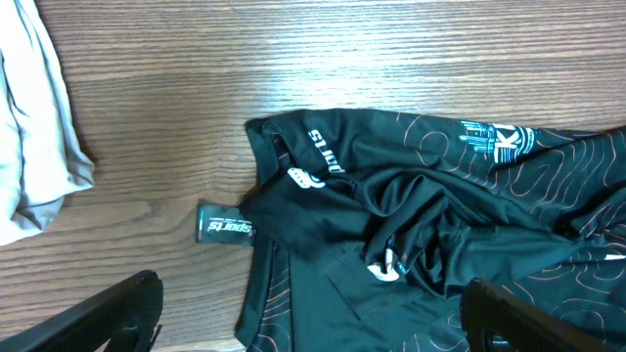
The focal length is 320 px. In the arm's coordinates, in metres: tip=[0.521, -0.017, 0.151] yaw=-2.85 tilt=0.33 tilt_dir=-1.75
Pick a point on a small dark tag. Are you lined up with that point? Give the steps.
Small dark tag: at (222, 228)
Where the gripper would land: (282, 190)
Error right in the picture ≈ -0.047 m
Error up in the picture ≈ -0.030 m
Picture right, in the arm's axes = (cos(yaw), sin(yaw)) = (cos(-2.85), sin(-2.85)) = (-0.958, -0.287)
Picture up, in the arm's axes = (-sin(yaw), cos(yaw)) = (0.287, -0.958)
Move = error right × picture right + error up × picture up = -0.047 × (-0.958, -0.287) + (-0.030) × (0.287, -0.958) = (0.036, 0.042) m
Target = tip + move = (0.521, -0.017) + (0.036, 0.042) = (0.557, 0.025) m
Distance to move = √(0.036² + 0.042²) = 0.055 m
Lined up (within 0.02 m)? 0.055 ≥ 0.02, so no
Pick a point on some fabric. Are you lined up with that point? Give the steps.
Fabric: at (487, 200)
Where the gripper would land: (282, 190)
Error right in the picture ≈ 0.165 m
Error up in the picture ≈ -0.010 m
Picture right, in the arm's axes = (cos(yaw), sin(yaw)) = (cos(-2.85), sin(-2.85)) = (-0.958, -0.287)
Picture up, in the arm's axes = (-sin(yaw), cos(yaw)) = (0.287, -0.958)
Move = error right × picture right + error up × picture up = 0.165 × (-0.958, -0.287) + (-0.010) × (0.287, -0.958) = (-0.161, -0.038) m
Target = tip + move = (0.521, -0.017) + (-0.161, -0.038) = (0.360, -0.055) m
Distance to move = √((-0.161)² + (-0.038)²) = 0.165 m
Lined up (within 0.02 m)? 0.165 ≥ 0.02, so no
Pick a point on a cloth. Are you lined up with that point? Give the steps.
Cloth: at (46, 167)
Where the gripper would land: (282, 190)
Error right in the picture ≈ -0.143 m
Error up in the picture ≈ 0.023 m
Picture right, in the arm's axes = (cos(yaw), sin(yaw)) = (cos(-2.85), sin(-2.85)) = (-0.958, -0.287)
Picture up, in the arm's axes = (-sin(yaw), cos(yaw)) = (0.287, -0.958)
Move = error right × picture right + error up × picture up = -0.143 × (-0.958, -0.287) + 0.023 × (0.287, -0.958) = (0.144, 0.019) m
Target = tip + move = (0.521, -0.017) + (0.144, 0.019) = (0.665, 0.002) m
Distance to move = √(0.144² + 0.019²) = 0.145 m
Lined up (within 0.02 m)? 0.145 ≥ 0.02, so no
